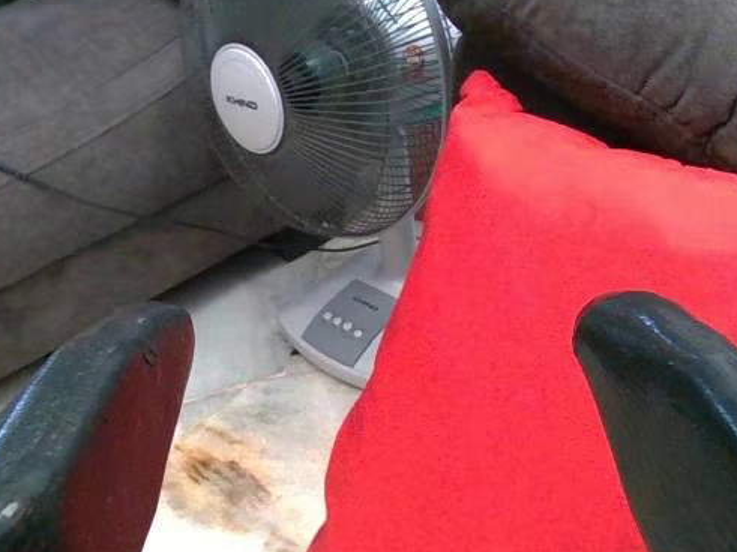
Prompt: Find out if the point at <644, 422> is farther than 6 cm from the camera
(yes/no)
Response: yes

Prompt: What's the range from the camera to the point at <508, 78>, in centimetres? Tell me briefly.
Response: The camera is separated from the point at <508, 78> by 39.6 cm.

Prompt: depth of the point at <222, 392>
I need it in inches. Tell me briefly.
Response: The distance from the camera to the point at <222, 392> is 32.8 in.

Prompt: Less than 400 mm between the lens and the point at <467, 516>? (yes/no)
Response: yes

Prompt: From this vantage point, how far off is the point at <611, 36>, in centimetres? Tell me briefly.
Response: The point at <611, 36> has a depth from the camera of 32.5 cm.

